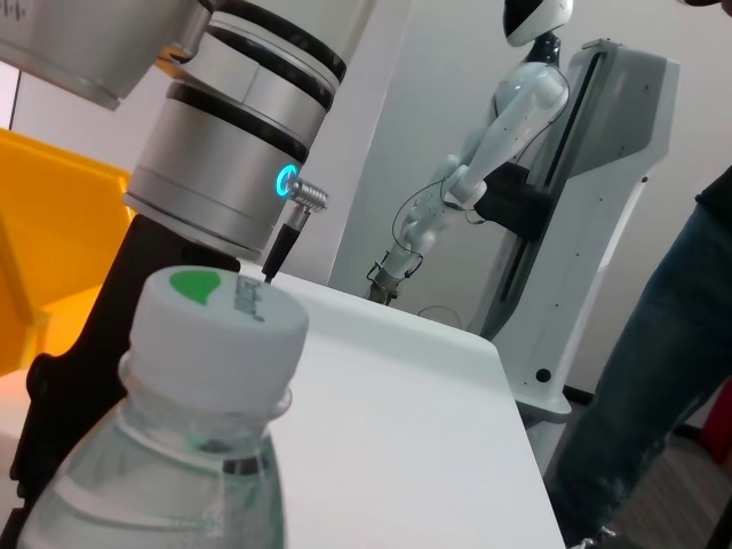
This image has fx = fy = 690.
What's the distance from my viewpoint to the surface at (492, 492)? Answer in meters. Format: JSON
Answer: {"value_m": 0.462}
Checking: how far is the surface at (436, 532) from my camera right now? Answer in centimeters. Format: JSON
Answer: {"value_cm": 40.0}
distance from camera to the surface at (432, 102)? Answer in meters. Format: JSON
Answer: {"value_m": 2.542}
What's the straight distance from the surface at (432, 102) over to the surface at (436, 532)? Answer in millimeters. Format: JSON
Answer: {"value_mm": 2293}
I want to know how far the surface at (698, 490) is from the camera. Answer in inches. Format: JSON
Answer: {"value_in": 102.1}
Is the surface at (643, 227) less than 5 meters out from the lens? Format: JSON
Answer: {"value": true}
